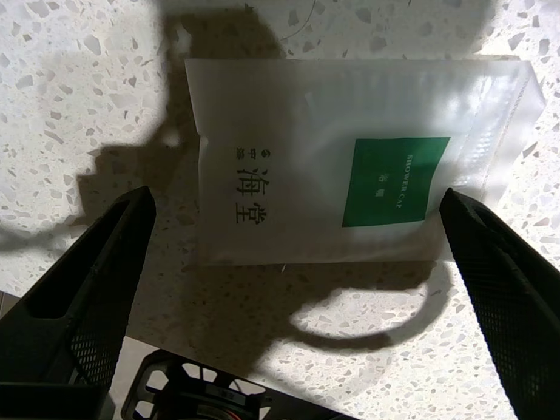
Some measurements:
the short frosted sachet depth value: 11.8 cm
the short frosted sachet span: 9.6 cm
